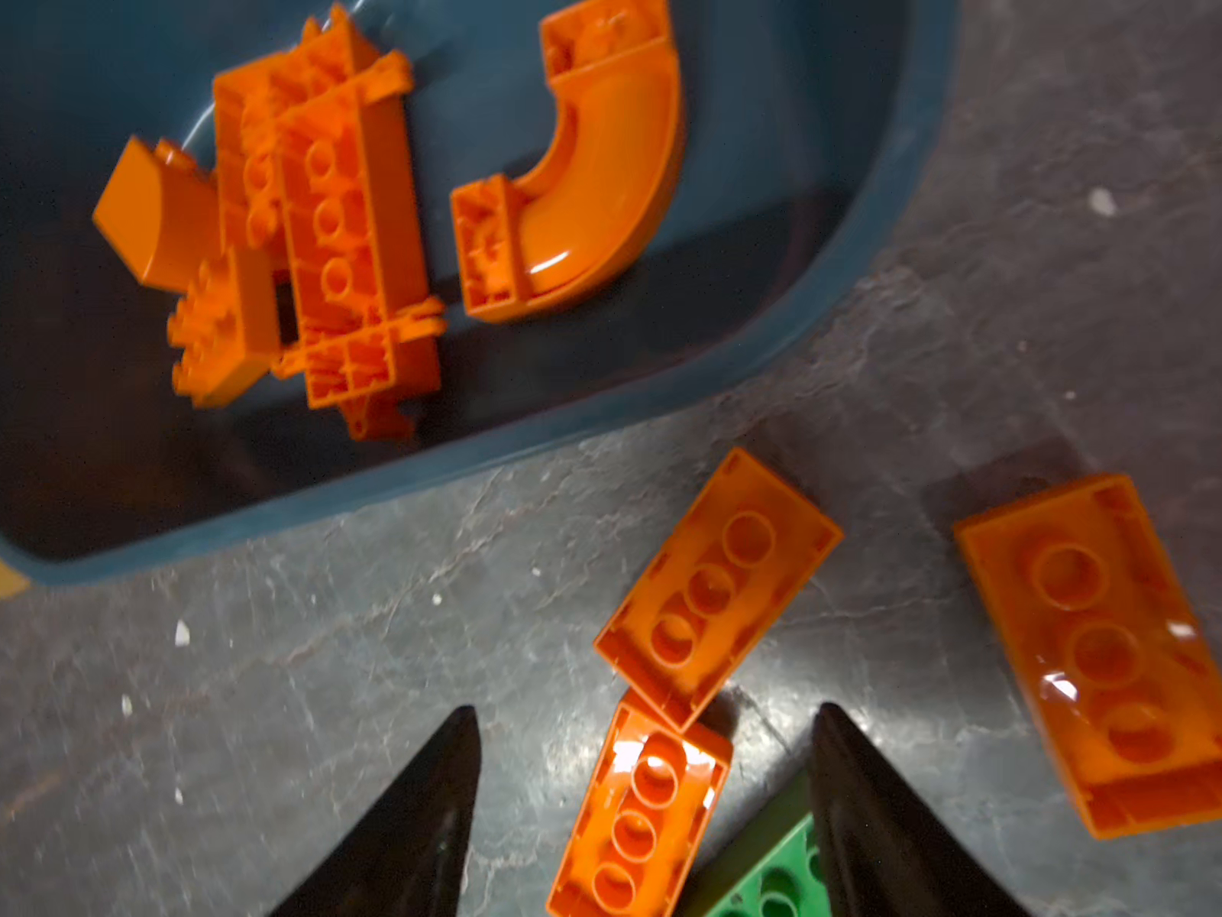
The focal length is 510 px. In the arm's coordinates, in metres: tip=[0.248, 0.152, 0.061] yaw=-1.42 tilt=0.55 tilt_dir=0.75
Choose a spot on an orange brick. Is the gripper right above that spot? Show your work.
Orange brick: pixel (656, 788)
Spot straight below the gripper: (693, 659)
Error right in the image ≈ -0.010 m
Error up in the image ≈ -0.035 m
Image right, in the arm's axes = (cos(yaw), sin(yaw)) = (cos(-1.42), sin(-1.42)) = (0.150, -0.989)
Image up, in the arm's axes = (-sin(yaw), cos(yaw)) = (0.989, 0.150)
Move = error right × image right + error up × image up = -0.010 × (0.150, -0.989) + (-0.035) × (0.989, 0.150) = (-0.036, 0.005) m
New position = tip + move = (0.248, 0.152) + (-0.036, 0.005) = (0.212, 0.157) m
Length of the move = √((-0.036)² + 0.005²) = 0.036 m
Lined up (within 0.02 m)? 0.036 ≥ 0.02, so no
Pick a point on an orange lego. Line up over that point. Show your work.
Orange lego: pixel (1149, 743)
Spot straight below the gripper: (693, 659)
Error right in the image ≈ 0.094 m
Error up in the image ≈ -0.004 m
Image right, in the arm's axes = (cos(yaw), sin(yaw)) = (cos(-1.42), sin(-1.42)) = (0.150, -0.989)
Image up, in the arm's axes = (-sin(yaw), cos(yaw)) = (0.989, 0.150)
Move = error right × image right + error up × image up = 0.094 × (0.150, -0.989) + (-0.004) × (0.989, 0.150) = (0.010, -0.094) m
New position = tip + move = (0.248, 0.152) + (0.010, -0.094) = (0.258, 0.058) m
Length of the move = √(0.010² + (-0.094)²) = 0.095 m
Lined up already (within 0.02 m)? 0.095 ≥ 0.02, so no
